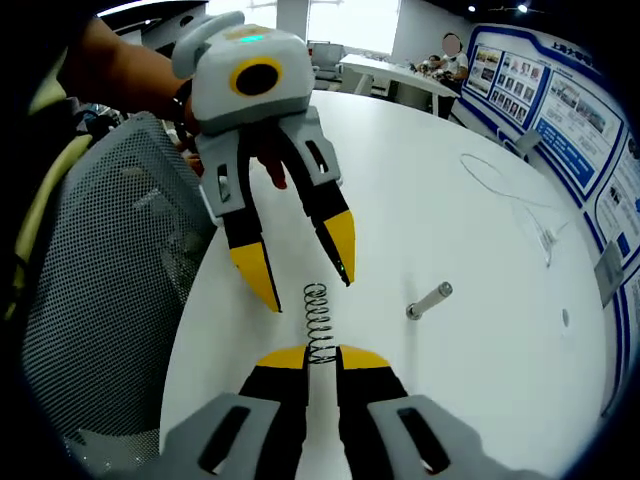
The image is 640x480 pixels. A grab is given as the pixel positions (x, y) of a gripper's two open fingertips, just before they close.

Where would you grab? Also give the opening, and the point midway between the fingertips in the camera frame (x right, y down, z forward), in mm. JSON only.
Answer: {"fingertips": [[292, 303], [339, 301]], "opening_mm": 41, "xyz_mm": [-7, 48, 179]}

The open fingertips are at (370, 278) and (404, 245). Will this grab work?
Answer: No

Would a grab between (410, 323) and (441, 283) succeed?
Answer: Yes

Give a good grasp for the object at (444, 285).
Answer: [[415, 282], [440, 322]]

